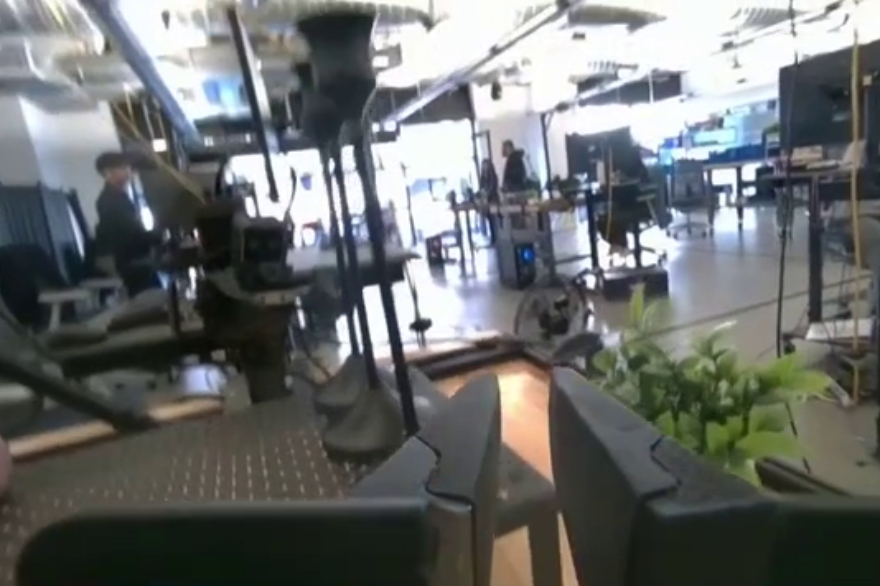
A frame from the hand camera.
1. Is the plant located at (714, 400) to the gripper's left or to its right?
Right.
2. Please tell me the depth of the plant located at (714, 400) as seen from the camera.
34.8 cm.
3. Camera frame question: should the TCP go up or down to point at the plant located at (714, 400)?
Down.
